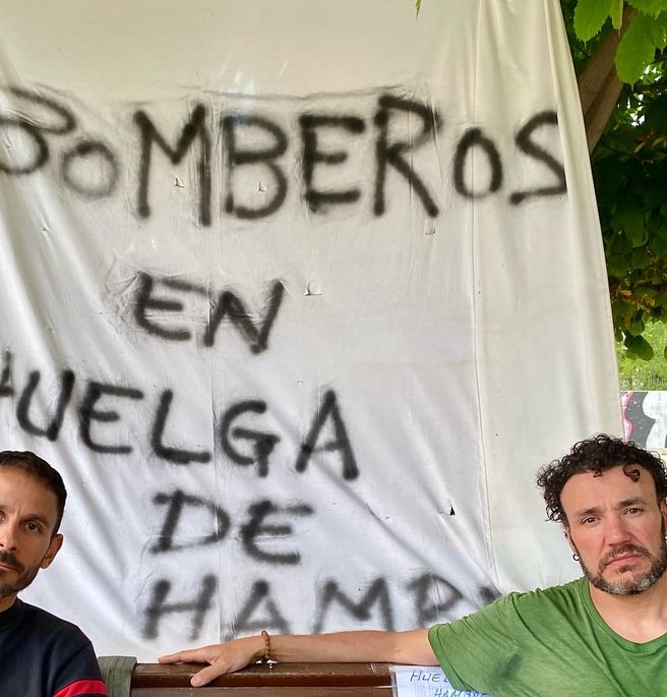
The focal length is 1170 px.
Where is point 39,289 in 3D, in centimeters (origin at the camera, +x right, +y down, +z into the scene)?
(-90, -18, 353)

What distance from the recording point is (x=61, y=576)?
11.4ft

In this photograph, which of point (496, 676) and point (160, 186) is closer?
point (496, 676)

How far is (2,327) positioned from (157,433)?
57 centimetres

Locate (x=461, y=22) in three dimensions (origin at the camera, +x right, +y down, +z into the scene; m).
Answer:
(0.39, -1.00, 3.65)

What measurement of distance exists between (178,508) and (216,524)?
0.13 meters

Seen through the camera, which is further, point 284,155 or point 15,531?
point 284,155

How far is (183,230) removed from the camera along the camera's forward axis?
361 cm

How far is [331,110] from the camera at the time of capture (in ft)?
12.0

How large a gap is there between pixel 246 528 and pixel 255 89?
1.36 metres

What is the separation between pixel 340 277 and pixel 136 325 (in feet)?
2.11

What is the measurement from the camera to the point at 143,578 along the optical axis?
3.48 meters

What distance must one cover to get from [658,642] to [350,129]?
1815 millimetres

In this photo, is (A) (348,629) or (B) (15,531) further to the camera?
(A) (348,629)

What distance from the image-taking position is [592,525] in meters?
2.75

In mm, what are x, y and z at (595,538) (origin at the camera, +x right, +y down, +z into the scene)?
(609, 444, 2731)

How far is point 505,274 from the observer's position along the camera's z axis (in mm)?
3617

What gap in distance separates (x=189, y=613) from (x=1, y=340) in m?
1.00

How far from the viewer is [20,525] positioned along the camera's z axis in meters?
2.58

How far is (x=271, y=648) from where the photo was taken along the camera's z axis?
2946 mm

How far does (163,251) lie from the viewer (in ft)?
11.8
